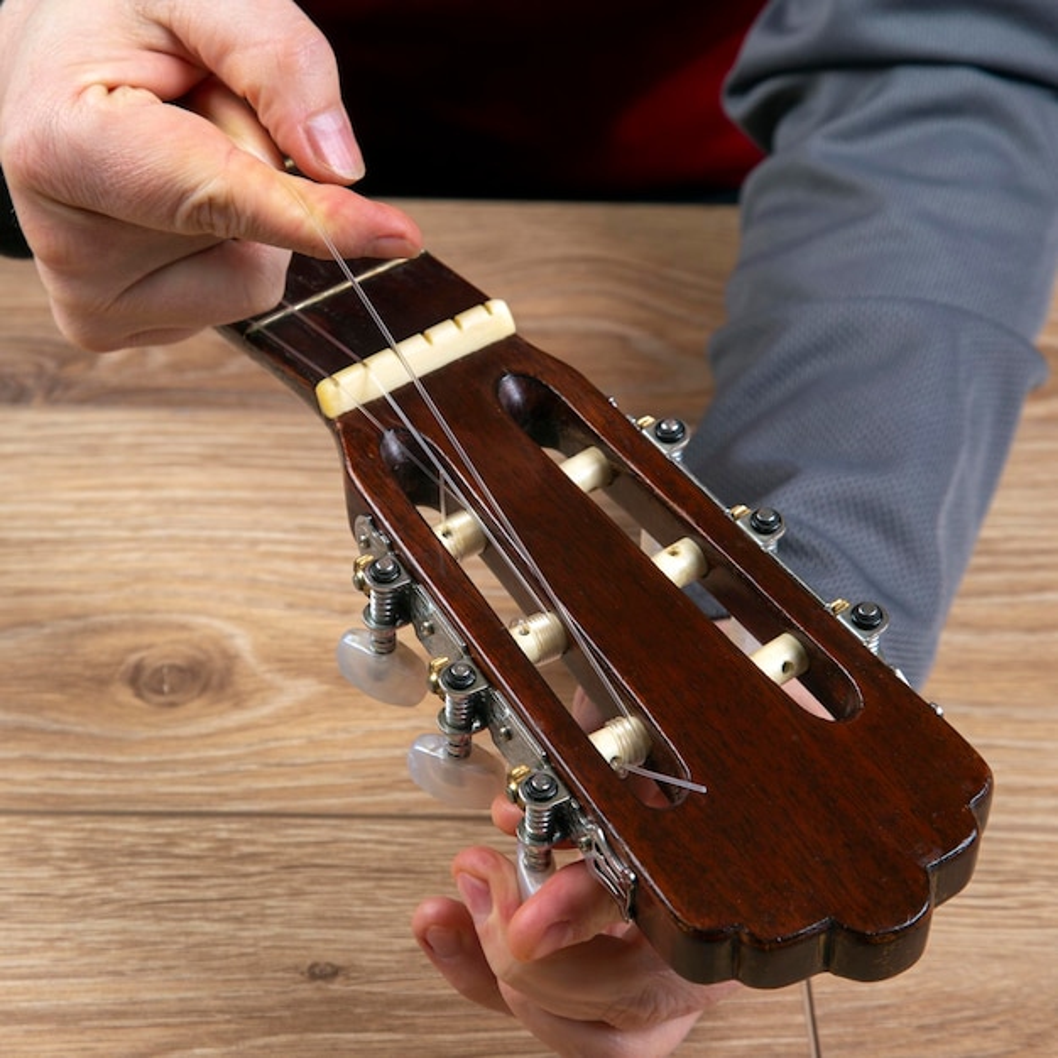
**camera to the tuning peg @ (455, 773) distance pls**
0.549 meters

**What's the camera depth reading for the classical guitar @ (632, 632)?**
0.540 meters

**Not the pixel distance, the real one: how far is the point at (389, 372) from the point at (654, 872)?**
0.179 meters

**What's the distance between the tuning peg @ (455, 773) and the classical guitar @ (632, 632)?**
0.057 meters

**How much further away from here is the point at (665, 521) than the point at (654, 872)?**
0.079 meters

